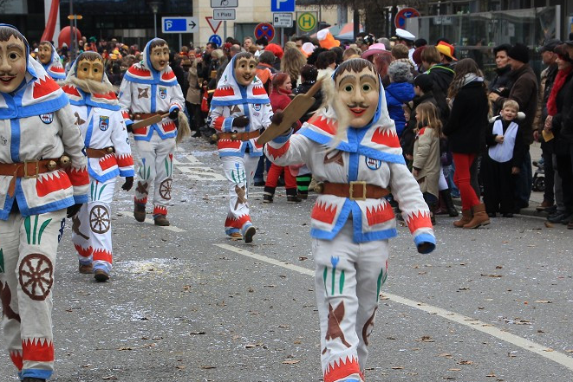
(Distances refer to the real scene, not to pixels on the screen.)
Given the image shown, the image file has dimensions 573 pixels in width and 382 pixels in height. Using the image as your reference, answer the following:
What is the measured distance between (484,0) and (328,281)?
20712mm

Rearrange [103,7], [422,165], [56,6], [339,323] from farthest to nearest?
[103,7], [56,6], [422,165], [339,323]

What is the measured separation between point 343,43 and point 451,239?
14657 mm

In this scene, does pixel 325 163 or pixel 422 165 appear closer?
pixel 325 163

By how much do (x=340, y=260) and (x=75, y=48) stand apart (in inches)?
1523

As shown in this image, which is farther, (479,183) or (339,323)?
(479,183)

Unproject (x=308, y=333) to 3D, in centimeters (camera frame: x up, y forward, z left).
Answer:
(-101, 790, -15)

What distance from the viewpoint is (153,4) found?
52893 millimetres

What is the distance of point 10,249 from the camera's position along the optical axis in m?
6.28

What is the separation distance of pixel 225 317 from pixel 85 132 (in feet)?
9.60

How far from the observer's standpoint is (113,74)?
32.3m

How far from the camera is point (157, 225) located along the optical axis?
13.3 meters

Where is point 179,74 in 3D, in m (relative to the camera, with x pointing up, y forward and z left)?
(2.87, 27.49, 2.63)

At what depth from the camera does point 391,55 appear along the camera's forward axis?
15.0 m

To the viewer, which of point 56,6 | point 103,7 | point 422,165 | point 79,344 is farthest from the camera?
point 103,7

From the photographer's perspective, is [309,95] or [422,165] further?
[422,165]

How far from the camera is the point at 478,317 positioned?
835cm

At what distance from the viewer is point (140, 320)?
833 centimetres

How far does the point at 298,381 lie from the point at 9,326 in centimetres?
173

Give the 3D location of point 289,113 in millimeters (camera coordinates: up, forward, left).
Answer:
(412, 5914, -18)

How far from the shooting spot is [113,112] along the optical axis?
10.9m

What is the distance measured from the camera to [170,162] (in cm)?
1325

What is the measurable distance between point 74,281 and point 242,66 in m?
3.70
